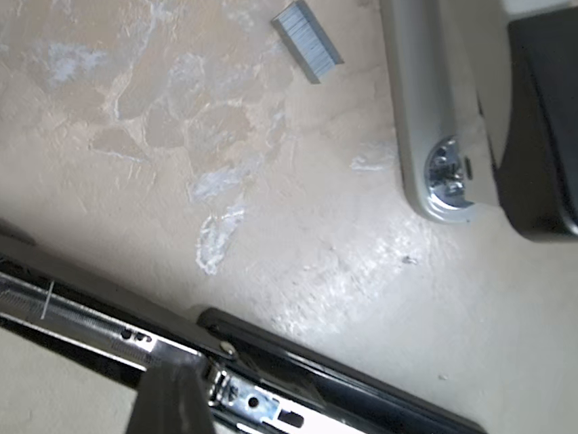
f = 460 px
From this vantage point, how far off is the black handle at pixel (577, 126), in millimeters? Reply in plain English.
From the viewpoint of this photo, the black handle at pixel (577, 126) is 152 mm away.
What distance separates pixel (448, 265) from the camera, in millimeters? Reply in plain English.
The z-distance from the camera to pixel (448, 265) is 230 mm.
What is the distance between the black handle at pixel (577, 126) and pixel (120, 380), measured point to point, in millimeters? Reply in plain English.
The actual distance between the black handle at pixel (577, 126) and pixel (120, 380) is close to 161 mm.
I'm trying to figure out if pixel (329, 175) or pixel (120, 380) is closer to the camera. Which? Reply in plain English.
Of pixel (329, 175) and pixel (120, 380), the camera is closer to pixel (120, 380).
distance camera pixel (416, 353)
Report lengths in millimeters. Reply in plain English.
The estimated depth of pixel (416, 353) from the camera is 234 mm.
